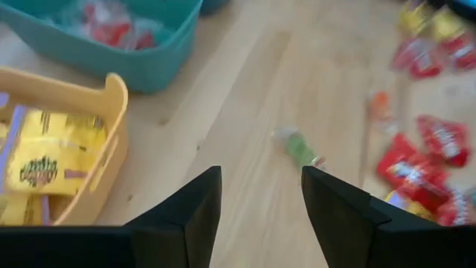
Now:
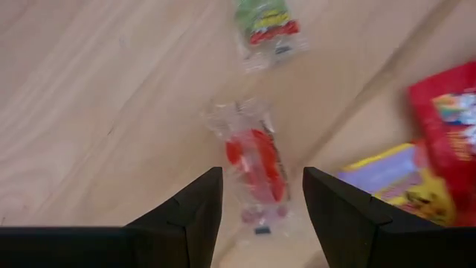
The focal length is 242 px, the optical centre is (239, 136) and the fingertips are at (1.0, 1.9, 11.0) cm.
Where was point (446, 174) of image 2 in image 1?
[416, 198]
